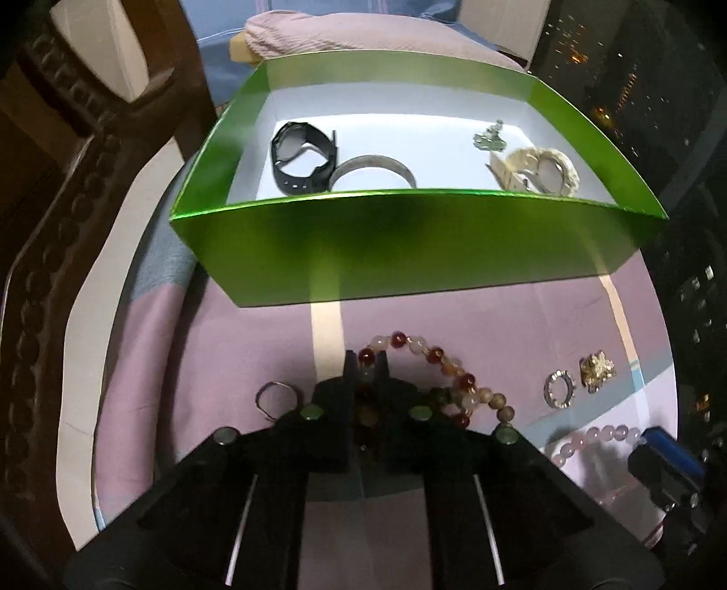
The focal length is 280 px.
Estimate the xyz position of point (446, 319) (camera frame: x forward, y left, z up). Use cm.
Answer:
(13.8, -4.2, -1.6)

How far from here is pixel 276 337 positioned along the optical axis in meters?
0.13

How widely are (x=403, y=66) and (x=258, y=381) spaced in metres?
0.27

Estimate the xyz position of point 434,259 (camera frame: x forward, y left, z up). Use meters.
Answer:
(0.113, -0.029, 0.012)

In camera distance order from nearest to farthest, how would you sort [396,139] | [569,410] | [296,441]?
[296,441], [569,410], [396,139]

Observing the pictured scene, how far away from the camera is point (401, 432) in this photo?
7.2cm

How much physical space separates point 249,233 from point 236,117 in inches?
3.89

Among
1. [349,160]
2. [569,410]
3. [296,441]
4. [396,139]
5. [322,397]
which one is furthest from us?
[396,139]

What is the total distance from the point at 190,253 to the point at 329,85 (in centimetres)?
19.2

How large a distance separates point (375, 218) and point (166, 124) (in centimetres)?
15.3

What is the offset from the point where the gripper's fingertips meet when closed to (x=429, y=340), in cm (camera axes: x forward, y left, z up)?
(0.2, -3.2, 0.9)

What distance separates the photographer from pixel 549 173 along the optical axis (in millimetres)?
175

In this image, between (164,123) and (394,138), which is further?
(394,138)

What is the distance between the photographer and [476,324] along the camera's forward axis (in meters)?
0.14

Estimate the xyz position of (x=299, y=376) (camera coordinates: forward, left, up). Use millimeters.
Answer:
(122, 30, -41)

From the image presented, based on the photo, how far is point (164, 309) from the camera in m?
0.11

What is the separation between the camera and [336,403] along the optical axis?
0.08 meters

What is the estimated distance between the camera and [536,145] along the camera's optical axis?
0.22 meters

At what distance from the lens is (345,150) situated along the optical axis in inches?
7.91

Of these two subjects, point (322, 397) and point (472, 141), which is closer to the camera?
point (322, 397)

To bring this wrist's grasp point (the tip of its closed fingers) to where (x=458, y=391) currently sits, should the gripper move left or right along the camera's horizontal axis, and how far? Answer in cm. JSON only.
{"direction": "right", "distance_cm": 4.4}

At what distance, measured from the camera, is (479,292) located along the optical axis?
146 mm

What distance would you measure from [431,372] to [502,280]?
0.07 metres

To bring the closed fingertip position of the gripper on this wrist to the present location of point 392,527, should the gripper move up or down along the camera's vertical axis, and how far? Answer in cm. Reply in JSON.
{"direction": "down", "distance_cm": 7.1}

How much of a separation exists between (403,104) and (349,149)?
8.8 cm

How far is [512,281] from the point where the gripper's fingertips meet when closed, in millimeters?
93

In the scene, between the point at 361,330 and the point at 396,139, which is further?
the point at 396,139
